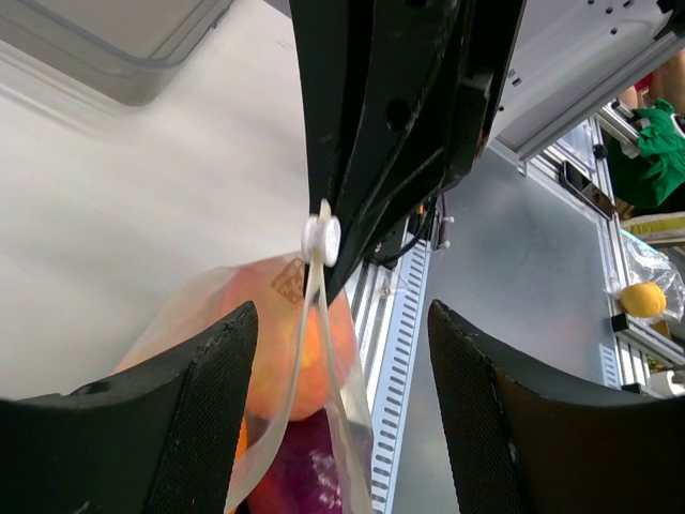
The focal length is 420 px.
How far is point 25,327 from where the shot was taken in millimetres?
300

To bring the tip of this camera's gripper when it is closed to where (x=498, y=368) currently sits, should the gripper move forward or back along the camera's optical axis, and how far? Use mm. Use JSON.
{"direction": "back", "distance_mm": 62}

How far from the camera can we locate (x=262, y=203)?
45.2cm

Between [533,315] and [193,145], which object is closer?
[193,145]

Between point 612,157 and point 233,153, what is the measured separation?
1.19m

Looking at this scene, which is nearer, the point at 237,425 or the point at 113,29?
the point at 237,425

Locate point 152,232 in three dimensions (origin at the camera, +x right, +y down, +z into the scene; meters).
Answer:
(-0.176, -0.025, 0.378)

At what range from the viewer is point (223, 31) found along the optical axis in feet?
1.76

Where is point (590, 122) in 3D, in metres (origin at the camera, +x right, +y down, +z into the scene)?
(0.625, -0.353, 1.061)

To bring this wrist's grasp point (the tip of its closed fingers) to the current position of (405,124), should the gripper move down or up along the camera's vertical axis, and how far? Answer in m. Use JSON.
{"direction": "up", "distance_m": 0.059}

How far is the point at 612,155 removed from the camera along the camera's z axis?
3.969ft

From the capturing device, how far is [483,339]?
10.8cm

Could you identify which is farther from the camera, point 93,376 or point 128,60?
point 128,60

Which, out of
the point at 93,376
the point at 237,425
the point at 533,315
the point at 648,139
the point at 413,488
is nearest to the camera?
the point at 237,425

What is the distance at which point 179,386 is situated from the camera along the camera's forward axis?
3.20 inches

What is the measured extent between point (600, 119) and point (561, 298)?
73.1cm

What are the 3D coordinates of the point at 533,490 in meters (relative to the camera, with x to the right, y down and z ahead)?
(0.032, 0.039, 0.071)

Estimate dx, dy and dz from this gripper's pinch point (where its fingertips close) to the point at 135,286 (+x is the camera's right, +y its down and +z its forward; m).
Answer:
(-0.176, 0.004, 0.201)

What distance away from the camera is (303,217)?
0.47 m

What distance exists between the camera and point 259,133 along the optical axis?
49.3 centimetres

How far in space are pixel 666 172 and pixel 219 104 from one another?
49.40 inches

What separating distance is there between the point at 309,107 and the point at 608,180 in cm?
103.9

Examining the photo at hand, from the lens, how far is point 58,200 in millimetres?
349

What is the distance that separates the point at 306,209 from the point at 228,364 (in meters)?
0.38

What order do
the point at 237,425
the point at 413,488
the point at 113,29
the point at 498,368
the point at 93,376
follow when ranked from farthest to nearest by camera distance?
the point at 113,29, the point at 413,488, the point at 93,376, the point at 237,425, the point at 498,368

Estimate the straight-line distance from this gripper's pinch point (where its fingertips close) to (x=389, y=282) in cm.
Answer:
34.6

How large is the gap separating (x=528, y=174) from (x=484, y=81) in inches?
27.63
